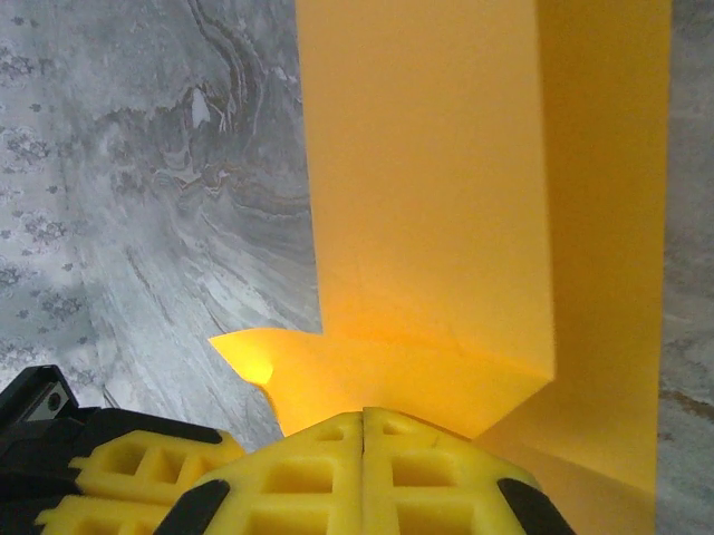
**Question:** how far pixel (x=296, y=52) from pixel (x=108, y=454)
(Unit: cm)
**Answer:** roughly 13.5 centimeters

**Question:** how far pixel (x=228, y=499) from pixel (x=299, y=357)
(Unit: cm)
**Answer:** roughly 5.9 centimeters

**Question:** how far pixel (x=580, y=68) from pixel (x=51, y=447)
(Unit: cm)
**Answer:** roughly 15.7 centimeters

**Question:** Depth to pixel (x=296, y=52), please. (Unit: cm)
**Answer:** Looks like 14.3 centimeters.

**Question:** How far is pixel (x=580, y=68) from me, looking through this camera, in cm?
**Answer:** Close to 7.8 centimeters.

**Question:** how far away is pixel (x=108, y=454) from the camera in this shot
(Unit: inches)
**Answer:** Somewhere near 4.7 inches.

